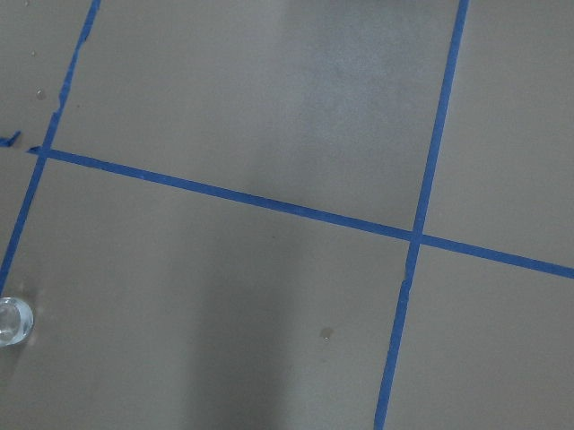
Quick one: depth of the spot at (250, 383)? 403mm
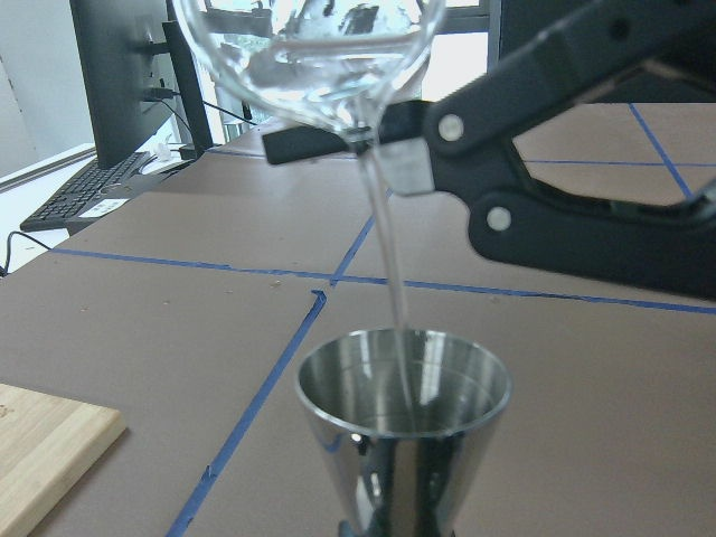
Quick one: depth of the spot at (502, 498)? 319mm
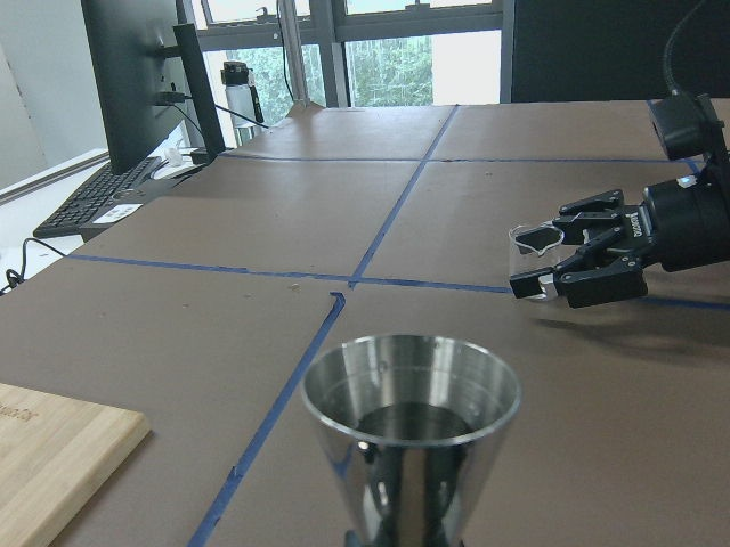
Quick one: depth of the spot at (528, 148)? 902mm
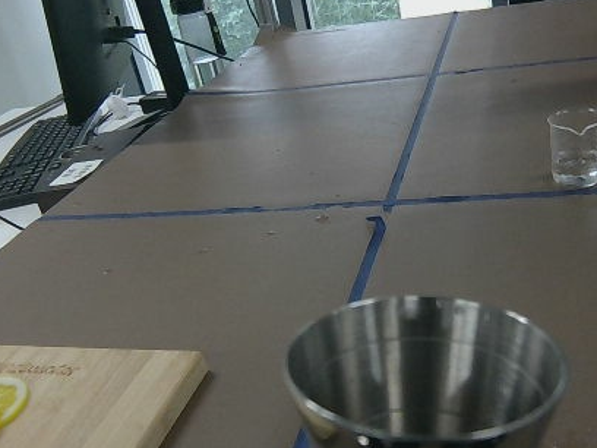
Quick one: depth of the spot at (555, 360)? 182mm
